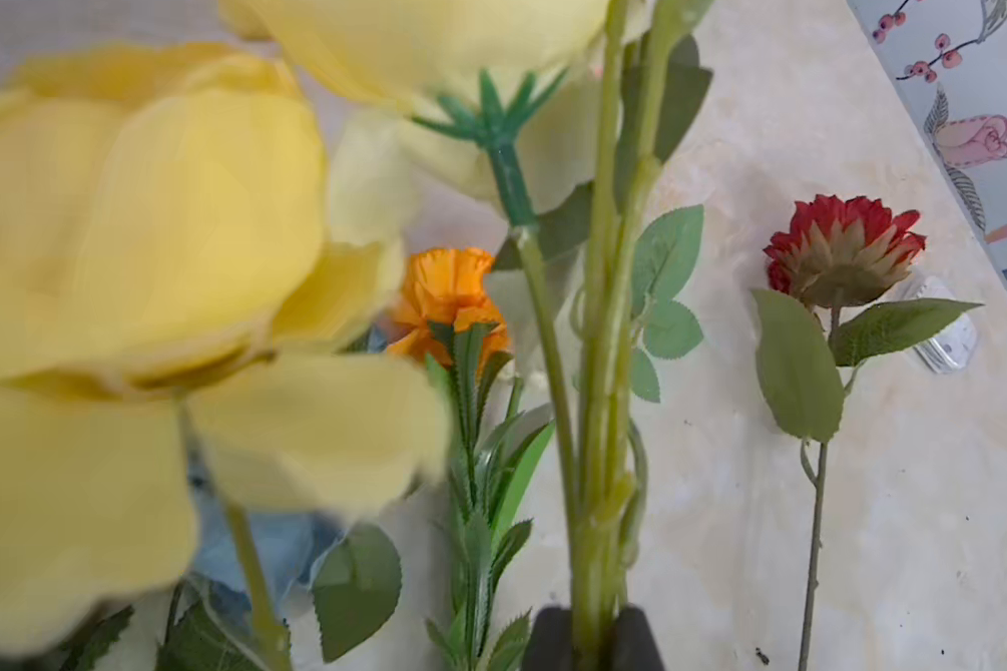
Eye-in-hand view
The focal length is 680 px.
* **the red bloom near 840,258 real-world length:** 8.9 cm.
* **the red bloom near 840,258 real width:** 6.0 cm.
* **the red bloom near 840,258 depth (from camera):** 40.5 cm.
